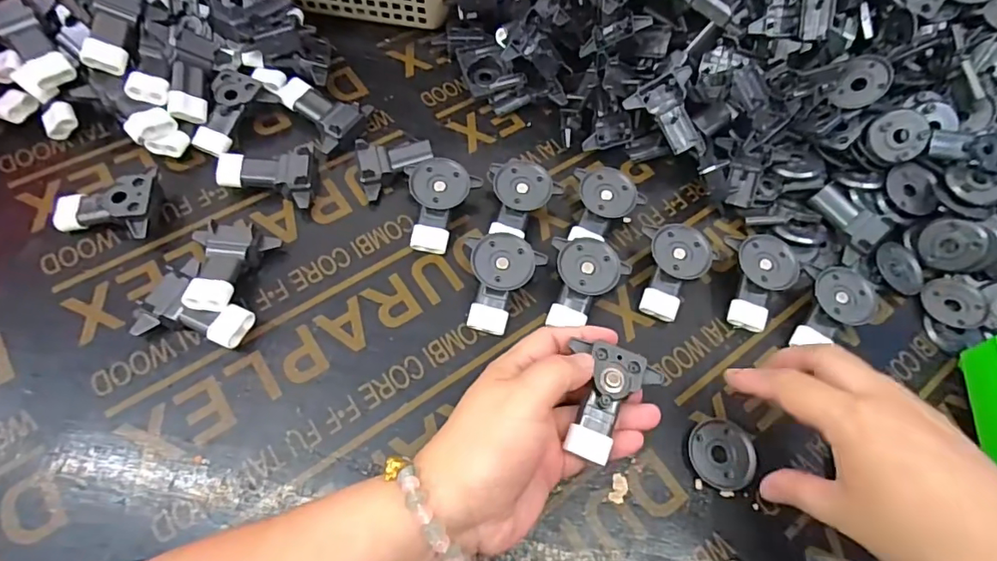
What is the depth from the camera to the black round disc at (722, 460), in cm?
34.3
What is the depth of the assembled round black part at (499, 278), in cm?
36.9
